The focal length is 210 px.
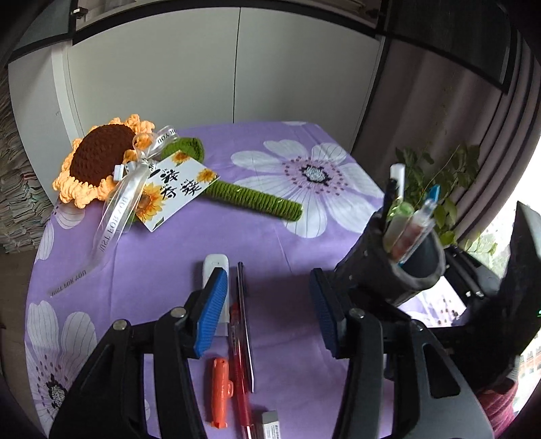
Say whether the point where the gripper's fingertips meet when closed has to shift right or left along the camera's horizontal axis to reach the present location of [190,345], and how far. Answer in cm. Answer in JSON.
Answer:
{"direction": "left", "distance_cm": 3.0}

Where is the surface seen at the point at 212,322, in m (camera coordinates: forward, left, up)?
(0.085, 0.027, -0.047)

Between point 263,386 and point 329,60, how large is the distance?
0.795m

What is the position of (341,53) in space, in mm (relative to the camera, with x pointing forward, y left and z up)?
(498, -235, 565)

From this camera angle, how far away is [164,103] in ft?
1.571

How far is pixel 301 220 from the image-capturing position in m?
0.256

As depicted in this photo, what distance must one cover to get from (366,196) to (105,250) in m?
0.362

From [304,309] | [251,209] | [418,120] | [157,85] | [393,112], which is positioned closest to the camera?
[304,309]

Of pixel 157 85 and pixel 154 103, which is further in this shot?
pixel 154 103

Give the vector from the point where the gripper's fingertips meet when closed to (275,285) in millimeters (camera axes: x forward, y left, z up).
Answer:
(66, -4, -29)

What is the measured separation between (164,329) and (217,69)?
625 mm

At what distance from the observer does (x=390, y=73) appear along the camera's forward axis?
0.566 meters

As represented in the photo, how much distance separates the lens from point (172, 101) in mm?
485

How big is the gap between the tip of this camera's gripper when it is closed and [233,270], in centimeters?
8.1

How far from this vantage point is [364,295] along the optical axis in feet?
0.418

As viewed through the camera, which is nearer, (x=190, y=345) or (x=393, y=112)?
(x=190, y=345)

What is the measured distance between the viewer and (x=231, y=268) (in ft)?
0.665

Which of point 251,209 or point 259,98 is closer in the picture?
point 251,209

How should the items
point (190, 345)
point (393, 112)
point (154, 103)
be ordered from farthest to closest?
point (393, 112), point (154, 103), point (190, 345)

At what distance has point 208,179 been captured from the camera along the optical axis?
242 mm

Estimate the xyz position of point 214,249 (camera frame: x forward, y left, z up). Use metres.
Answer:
(0.215, 0.060, -0.031)

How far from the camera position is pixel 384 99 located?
2.119 ft

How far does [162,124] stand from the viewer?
528 millimetres

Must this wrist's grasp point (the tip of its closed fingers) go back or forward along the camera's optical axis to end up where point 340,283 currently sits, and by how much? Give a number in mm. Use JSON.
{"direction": "forward", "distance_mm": 35}

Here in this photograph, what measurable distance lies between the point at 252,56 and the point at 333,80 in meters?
0.298

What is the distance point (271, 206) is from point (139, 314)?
0.188 m

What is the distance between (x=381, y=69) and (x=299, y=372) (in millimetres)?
952
